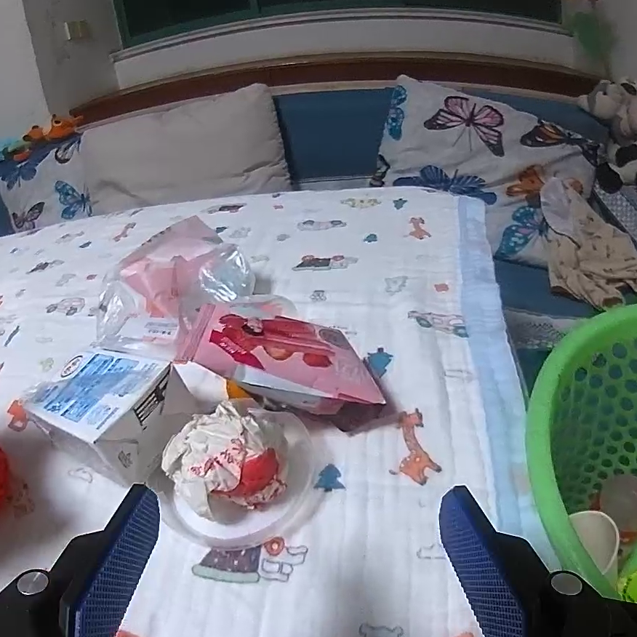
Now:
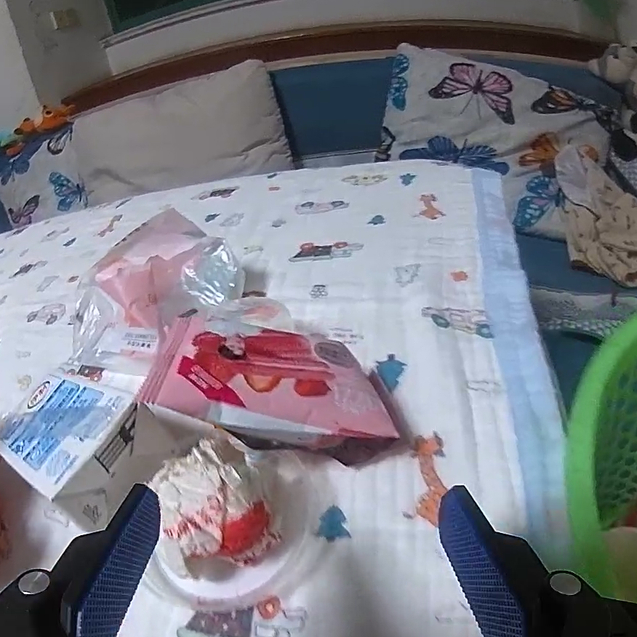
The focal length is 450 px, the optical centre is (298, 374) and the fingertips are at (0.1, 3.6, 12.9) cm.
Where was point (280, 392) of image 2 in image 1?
[292, 361]
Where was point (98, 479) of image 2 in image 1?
[132, 430]
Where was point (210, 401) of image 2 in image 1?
[237, 362]
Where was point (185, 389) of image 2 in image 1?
[217, 353]
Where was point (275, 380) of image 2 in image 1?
[287, 352]
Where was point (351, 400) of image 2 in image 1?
[349, 372]
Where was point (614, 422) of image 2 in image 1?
[575, 412]
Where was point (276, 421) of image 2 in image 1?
[289, 383]
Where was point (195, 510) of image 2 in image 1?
[220, 451]
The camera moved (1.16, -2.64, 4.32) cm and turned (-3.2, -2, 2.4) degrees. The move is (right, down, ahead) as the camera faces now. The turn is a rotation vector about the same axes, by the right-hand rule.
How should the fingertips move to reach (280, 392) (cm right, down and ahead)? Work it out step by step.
Match in image 1: (292, 361)
Lens distortion: small
Without the rotation = (292, 361) rotated by (3.2, 2, -2.4) degrees = (307, 336)
Disparity in y = 336 − 392 = -56 px
Pixels from centre = 336 − 374 = -38 px
Depth = (focal length × move down − pixels from centre × move ahead) ÷ disparity = (450 × (-2.64) − (-38) × 4.32) ÷ (-56) = (-1188 − (-164.16)) ÷ (-56) = -1023.84 ÷ (-56) = 18.3 cm
Right of the camera = (x − centre x) × depth ÷ focal length = (280 − 298) × 18.3 ÷ 450 = -0.7 cm
Down from the camera = (y − centre y) × depth ÷ focal length = (392 − 374) × 18.3 ÷ 450 = 0.7 cm
Offset = (right, down, depth) − fingertips = (-0.7, 0.7, 18.3) − (0.1, 3.6, 12.9) = (-0.8, -2.9, 5.4) cm
Would the fingertips close on that exact spot? no
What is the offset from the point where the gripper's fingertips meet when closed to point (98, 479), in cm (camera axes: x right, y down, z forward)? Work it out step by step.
Match in image 1: (132, 430)
Lens distortion: too large to triangulate
Depth ≈ 17.9 cm
Right of the camera ≈ -8.7 cm
Down from the camera ≈ 4.6 cm
Offset = (right, down, depth) − fingertips = (-8.7, 4.6, 17.9) − (0.1, 3.6, 12.9) = (-8.8, 1.0, 5.0) cm
Would the fingertips close on that exact spot? no
